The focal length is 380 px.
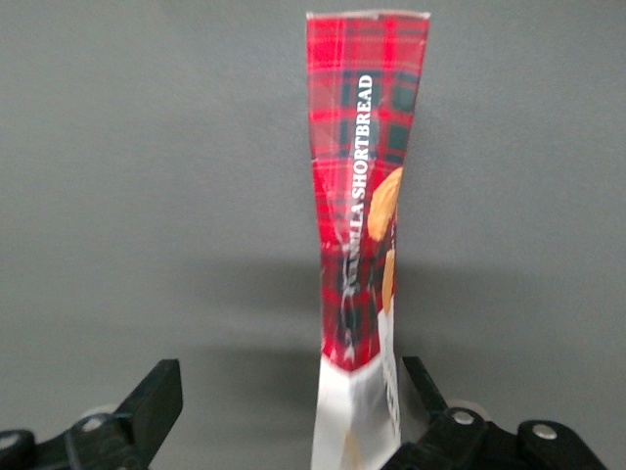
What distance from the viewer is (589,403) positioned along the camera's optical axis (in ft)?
0.772

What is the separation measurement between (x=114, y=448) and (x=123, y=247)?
0.615 feet

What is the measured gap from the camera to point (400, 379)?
14.3 cm

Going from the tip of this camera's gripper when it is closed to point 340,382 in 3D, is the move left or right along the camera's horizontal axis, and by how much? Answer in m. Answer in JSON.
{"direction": "right", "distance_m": 0.021}

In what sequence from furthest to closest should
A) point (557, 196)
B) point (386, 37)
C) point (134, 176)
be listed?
point (134, 176), point (557, 196), point (386, 37)

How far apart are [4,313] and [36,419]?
7.9 cm

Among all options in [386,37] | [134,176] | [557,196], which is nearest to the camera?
[386,37]

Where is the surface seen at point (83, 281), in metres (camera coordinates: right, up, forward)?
(-0.158, -0.028, 0.256)

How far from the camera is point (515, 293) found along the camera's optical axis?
0.232m

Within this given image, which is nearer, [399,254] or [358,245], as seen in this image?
[358,245]

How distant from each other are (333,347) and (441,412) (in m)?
0.045

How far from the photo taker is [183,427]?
262 millimetres

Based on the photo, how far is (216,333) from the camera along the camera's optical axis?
0.252 metres

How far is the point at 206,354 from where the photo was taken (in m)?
0.254

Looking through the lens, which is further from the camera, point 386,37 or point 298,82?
point 298,82

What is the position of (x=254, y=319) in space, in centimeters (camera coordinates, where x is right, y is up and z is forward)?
(-4.0, -5.2, 24.9)

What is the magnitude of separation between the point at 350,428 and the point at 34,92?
277 millimetres

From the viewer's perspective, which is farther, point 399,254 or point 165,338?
point 165,338

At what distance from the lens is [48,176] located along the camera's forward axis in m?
0.250

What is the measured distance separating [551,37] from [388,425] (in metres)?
0.225

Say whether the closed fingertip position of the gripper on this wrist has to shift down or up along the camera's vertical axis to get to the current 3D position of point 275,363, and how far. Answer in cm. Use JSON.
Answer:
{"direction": "down", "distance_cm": 2.9}

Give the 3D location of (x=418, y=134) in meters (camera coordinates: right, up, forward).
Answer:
(0.061, 0.063, 0.227)

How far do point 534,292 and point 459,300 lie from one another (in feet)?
0.149

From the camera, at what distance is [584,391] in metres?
0.235

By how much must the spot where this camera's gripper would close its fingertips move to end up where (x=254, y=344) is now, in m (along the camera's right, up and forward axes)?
(-0.028, -0.016, 0.087)

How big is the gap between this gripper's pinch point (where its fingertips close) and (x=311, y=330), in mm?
83

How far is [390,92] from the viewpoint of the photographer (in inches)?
4.94
